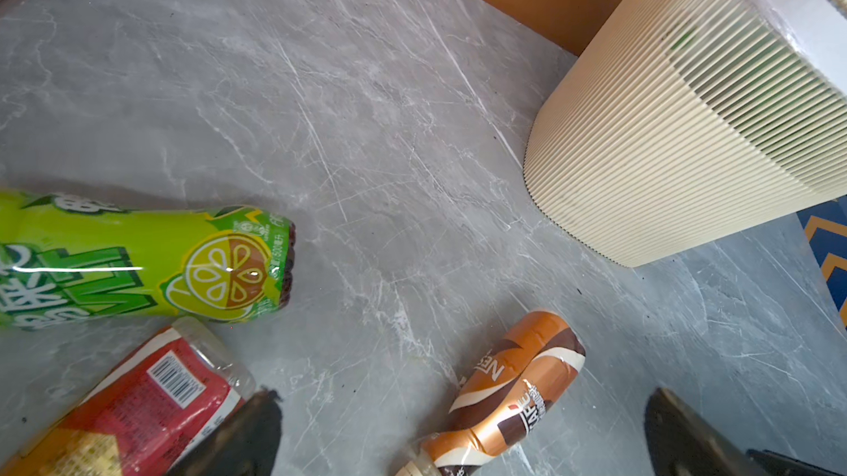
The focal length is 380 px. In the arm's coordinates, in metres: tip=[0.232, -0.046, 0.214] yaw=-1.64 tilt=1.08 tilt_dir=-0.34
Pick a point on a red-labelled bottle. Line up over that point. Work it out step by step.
Red-labelled bottle: pixel (111, 426)
Spot straight below the gripper: (319, 437)
Gap right in the picture ≈ -0.099 m
Gap up in the picture ≈ 0.002 m
Picture right, in the arm's axes = (cos(yaw), sin(yaw)) = (cos(-1.64), sin(-1.64)) = (-0.069, -0.998)
Picture up, in the arm's axes = (-sin(yaw), cos(yaw)) = (0.998, -0.069)
Move = gap right × picture right + gap up × picture up = -0.099 × (-0.069, -0.998) + 0.002 × (0.998, -0.069) = (0.009, 0.099) m
Goal = tip + move = (0.232, -0.046) + (0.009, 0.099) = (0.241, 0.053) m
Distance to move = √(0.009² + 0.099²) = 0.099 m
Lined up before moving (within 0.02 m)? 0.099 ≥ 0.02, so no
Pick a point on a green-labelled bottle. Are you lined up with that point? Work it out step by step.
Green-labelled bottle: pixel (111, 261)
Spot straight below the gripper: (319, 437)
Gap right in the picture ≈ -0.125 m
Gap up in the picture ≈ 0.071 m
Picture right, in the arm's axes = (cos(yaw), sin(yaw)) = (cos(-1.64), sin(-1.64)) = (-0.069, -0.998)
Picture up, in the arm's axes = (-sin(yaw), cos(yaw)) = (0.998, -0.069)
Move = gap right × picture right + gap up × picture up = -0.125 × (-0.069, -0.998) + 0.071 × (0.998, -0.069) = (0.079, 0.120) m
Goal = tip + move = (0.232, -0.046) + (0.079, 0.120) = (0.311, 0.074) m
Distance to move = √(0.079² + 0.120²) = 0.144 m
Lined up (within 0.02 m)? 0.144 ≥ 0.02, so no
